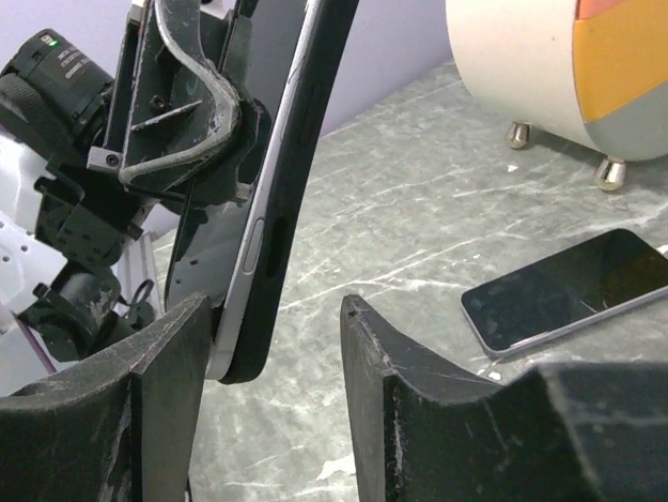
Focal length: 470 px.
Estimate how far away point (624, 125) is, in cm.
36.5
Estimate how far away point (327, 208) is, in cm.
60.8
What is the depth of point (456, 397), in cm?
6.5
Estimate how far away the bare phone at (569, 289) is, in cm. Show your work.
Real size ≈ 14.8 cm
Opposite edges: (472, 327), (661, 254)
Size in the image = √((661 - 472)² + (327 - 254)²) = 203 px
Depth = focal length · real size / size in the image = 470 · 14.8 / 203 = 34.3 cm
